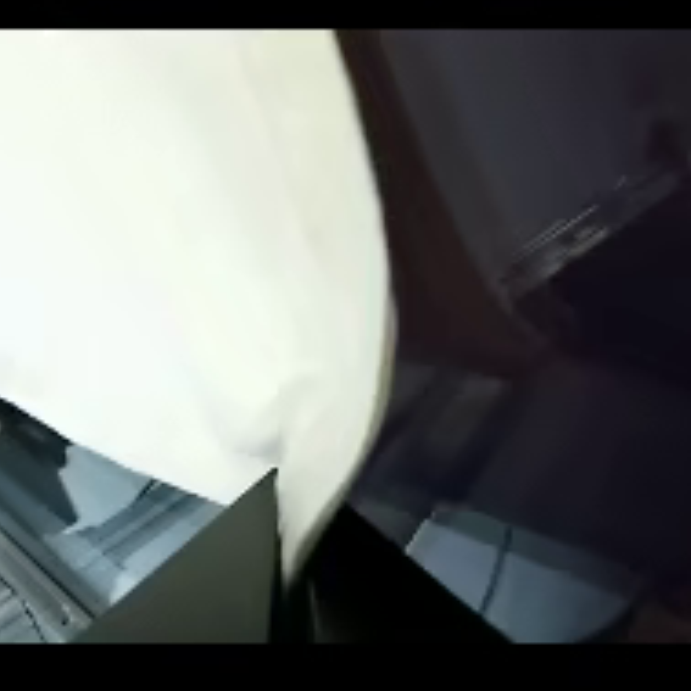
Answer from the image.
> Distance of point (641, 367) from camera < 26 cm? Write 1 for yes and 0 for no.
1
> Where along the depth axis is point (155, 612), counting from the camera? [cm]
Roughly 12.4 cm.
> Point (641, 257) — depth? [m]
Roughly 0.127 m from the viewpoint.
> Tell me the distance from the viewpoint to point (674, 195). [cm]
Roughly 11.9 cm from the viewpoint.
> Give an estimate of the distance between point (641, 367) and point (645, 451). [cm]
I get 1.7 cm.
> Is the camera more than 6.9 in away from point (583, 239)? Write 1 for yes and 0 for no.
0
